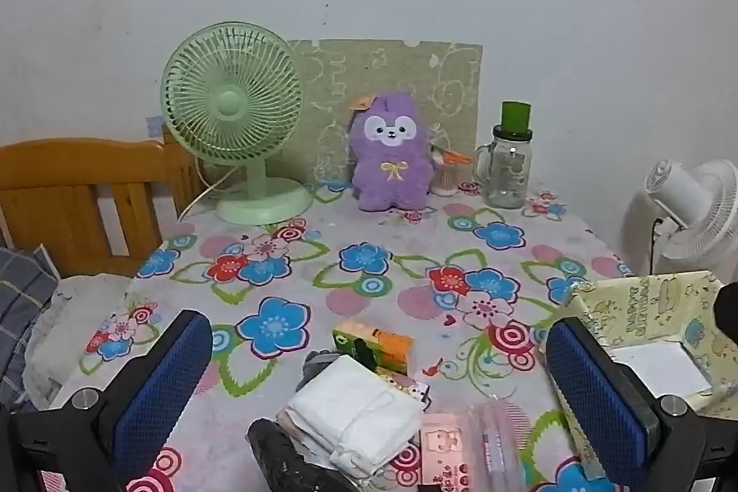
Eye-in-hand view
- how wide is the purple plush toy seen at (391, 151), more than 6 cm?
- yes
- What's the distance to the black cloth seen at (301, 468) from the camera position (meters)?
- 0.22 m
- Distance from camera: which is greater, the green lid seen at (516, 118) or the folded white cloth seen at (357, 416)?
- the green lid
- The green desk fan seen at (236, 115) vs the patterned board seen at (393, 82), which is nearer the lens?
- the green desk fan
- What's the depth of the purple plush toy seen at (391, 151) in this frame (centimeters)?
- 69 cm
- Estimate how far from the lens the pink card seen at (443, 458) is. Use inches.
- 10 in
